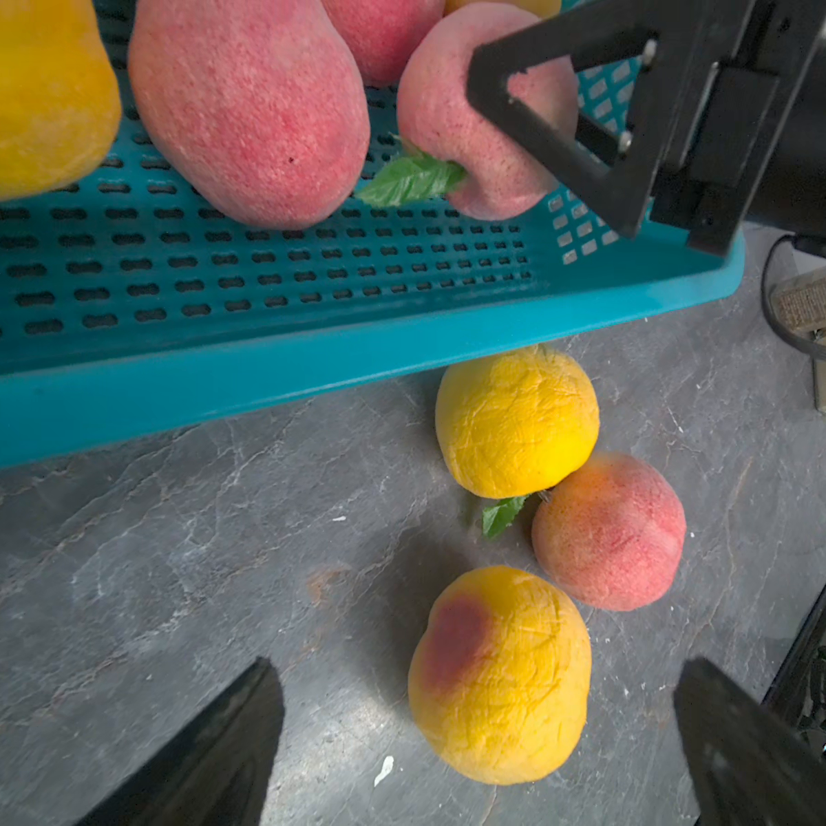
does the gripper need to shift left to line up with the teal basket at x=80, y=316
Answer in JSON.
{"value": true}

Estimate the vertical offset, in the end effector's frame, from the end-effector axis to the teal basket. Use inches. Answer in JSON. Use signs: + is down.
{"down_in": -1.8}

What's the approach distance from the fingertips to the teal basket (inches)? Answer in JSON.
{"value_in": 3.8}

